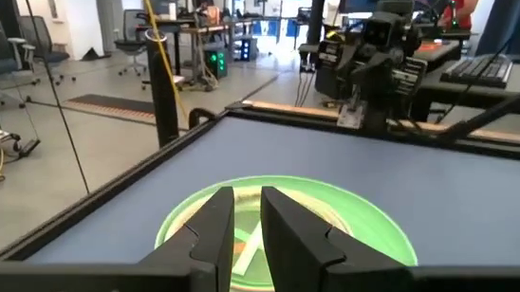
Q1. How far is it, along the gripper's heading, from the fingertips to the large green plate at pixel <335, 204>? Give it in inches. Spell it out.
A1. nine inches

Q2. What is the lateral distance, with direction, from the gripper tips to the large green plate at pixel <335, 204>? Give it in inches. Spell it out.
A2. right by five inches

